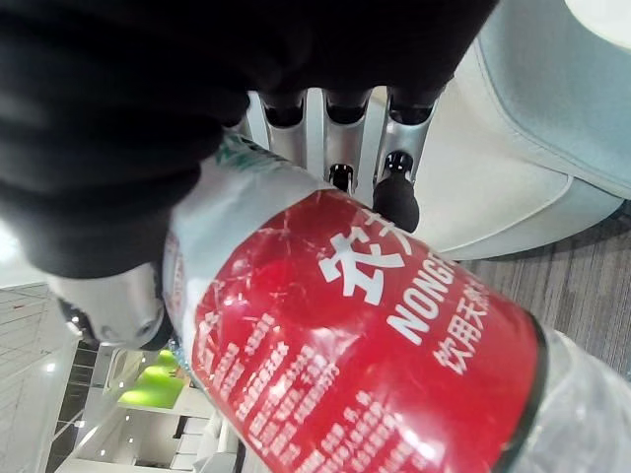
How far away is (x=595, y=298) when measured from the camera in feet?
2.119

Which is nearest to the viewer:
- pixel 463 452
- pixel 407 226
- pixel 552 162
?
pixel 463 452

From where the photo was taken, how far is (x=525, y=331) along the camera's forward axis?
0.222 ft

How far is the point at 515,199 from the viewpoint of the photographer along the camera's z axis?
44.6 cm

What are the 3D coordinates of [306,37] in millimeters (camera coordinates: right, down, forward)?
(0, -39, 55)

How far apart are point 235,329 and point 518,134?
19.47 inches

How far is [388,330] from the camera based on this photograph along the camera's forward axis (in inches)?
2.51

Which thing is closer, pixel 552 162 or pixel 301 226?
pixel 301 226

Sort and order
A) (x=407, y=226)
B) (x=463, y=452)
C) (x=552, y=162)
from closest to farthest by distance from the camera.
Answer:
(x=463, y=452) < (x=407, y=226) < (x=552, y=162)

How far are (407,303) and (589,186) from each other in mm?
512

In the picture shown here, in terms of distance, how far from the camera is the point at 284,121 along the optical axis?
0.431 feet

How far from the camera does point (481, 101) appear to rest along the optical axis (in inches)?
16.46

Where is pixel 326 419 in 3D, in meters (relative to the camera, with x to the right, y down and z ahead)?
(0.004, 0.036, 0.062)

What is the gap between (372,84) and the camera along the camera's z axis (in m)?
0.077

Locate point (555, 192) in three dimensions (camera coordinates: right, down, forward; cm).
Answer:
(33.8, -7.5, 40.3)

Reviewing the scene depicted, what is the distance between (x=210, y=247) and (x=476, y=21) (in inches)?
3.12

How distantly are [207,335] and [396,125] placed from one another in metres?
0.103

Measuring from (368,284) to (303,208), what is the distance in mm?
24

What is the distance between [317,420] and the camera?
0.062 metres

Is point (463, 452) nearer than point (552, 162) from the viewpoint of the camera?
Yes

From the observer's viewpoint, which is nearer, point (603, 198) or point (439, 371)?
point (439, 371)

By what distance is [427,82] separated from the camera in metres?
0.083
